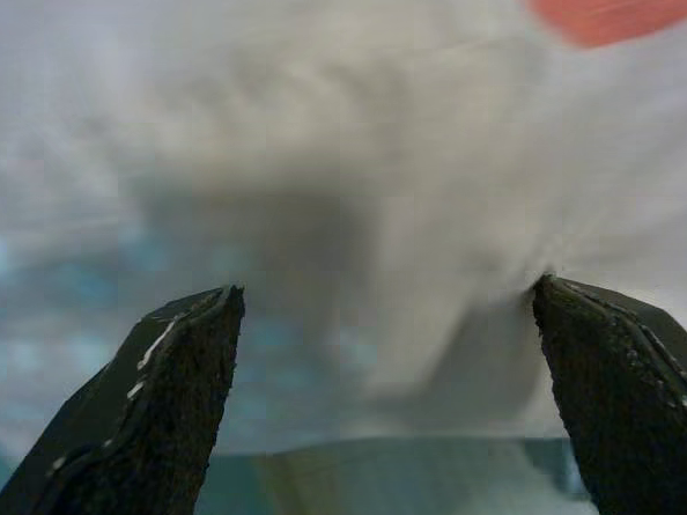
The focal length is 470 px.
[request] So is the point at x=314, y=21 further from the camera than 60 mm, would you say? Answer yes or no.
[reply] yes
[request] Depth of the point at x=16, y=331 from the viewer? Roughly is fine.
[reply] 112 mm
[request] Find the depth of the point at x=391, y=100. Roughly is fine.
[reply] 85 mm
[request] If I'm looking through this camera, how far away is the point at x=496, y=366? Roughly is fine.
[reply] 112 mm
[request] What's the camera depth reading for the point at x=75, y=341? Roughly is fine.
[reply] 114 mm
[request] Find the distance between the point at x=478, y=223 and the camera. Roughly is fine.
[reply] 97 mm
